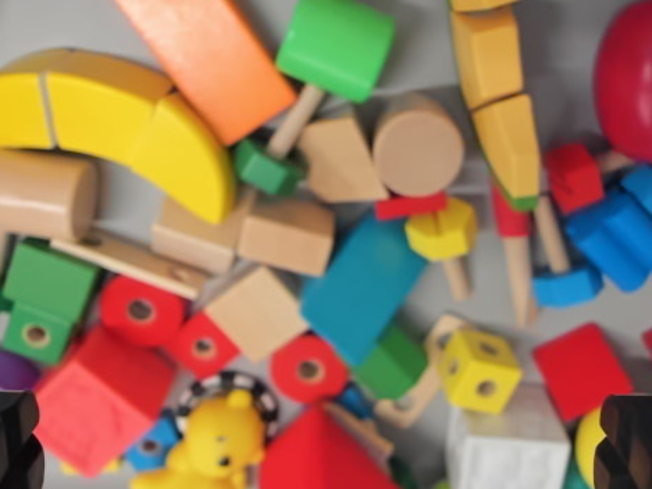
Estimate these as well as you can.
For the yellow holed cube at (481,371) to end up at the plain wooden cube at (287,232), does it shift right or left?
left
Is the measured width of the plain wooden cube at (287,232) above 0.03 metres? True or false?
true
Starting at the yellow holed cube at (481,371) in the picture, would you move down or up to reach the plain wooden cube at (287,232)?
up
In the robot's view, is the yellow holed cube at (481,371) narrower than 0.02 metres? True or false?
false
